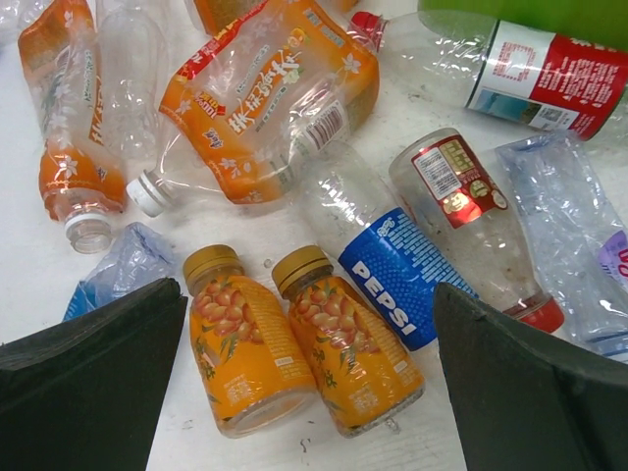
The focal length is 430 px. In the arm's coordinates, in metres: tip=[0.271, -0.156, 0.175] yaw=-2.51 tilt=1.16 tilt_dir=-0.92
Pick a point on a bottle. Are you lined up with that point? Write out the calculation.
Bottle: pixel (369, 378)
Spot straight below the gripper: (321, 318)
Gap right in the image ≈ 0.027 m
Gap up in the image ≈ -0.034 m
Image right, in the arm's axes = (cos(yaw), sin(yaw)) = (cos(-2.51), sin(-2.51)) = (-0.807, -0.590)
Image up, in the arm's axes = (-sin(yaw), cos(yaw)) = (0.590, -0.807)
Move = gap right · image right + gap up · image up = 0.027 · (-0.807, -0.590) + (-0.034) · (0.590, -0.807) = (-0.042, 0.012) m
Goal = tip + move = (0.271, -0.156) + (-0.042, 0.012) = (0.229, -0.144) m
Distance to move = √((-0.042)² + 0.012²) = 0.044 m
Lined up (within 0.02 m)? 0.044 ≥ 0.02, so no
